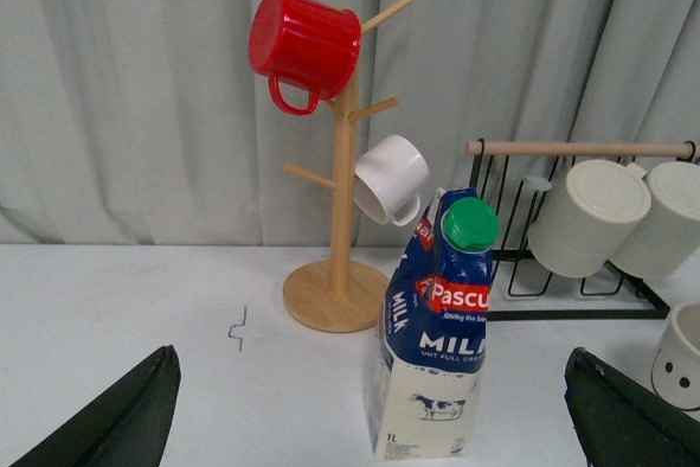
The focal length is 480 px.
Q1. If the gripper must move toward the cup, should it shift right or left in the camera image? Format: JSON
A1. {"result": "right"}

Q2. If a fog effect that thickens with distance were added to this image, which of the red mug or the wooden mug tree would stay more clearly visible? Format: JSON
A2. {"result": "the red mug"}

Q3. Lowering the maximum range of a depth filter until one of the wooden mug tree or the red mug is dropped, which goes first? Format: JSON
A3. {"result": "the wooden mug tree"}

